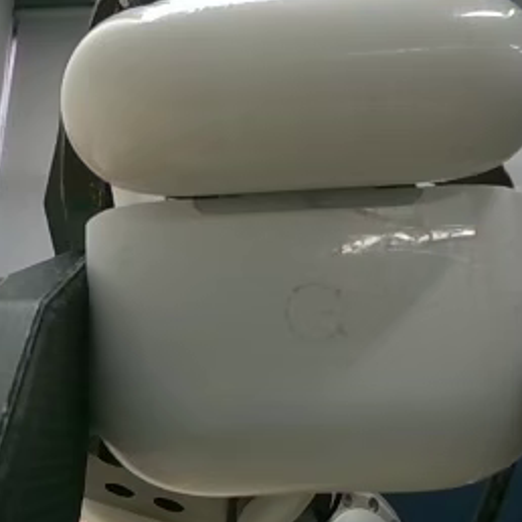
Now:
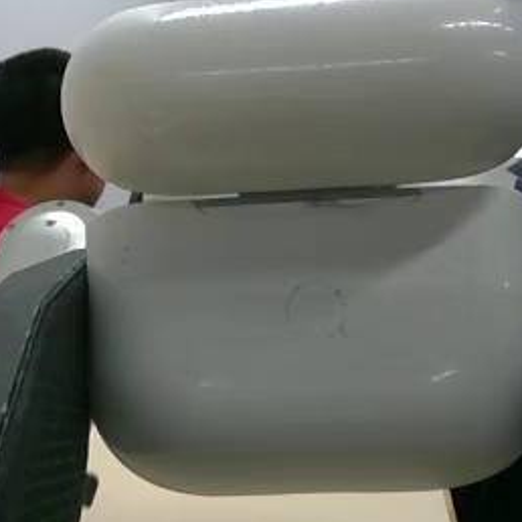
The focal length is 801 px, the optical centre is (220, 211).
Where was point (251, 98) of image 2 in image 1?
moved
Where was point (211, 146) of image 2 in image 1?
moved
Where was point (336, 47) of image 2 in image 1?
moved
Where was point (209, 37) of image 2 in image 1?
moved
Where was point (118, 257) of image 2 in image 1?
moved
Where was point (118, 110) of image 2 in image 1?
moved
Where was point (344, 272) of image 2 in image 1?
moved
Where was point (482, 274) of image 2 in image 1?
moved
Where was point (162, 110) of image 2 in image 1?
moved
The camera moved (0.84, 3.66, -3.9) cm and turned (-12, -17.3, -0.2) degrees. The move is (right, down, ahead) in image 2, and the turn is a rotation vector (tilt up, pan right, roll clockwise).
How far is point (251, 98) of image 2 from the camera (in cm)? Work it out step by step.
Match in image 1: it moved, so can't triangulate
Depth by eye ≈ 8.2 cm
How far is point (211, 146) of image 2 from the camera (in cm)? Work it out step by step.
Match in image 1: it moved, so can't triangulate
Depth by eye ≈ 8.4 cm
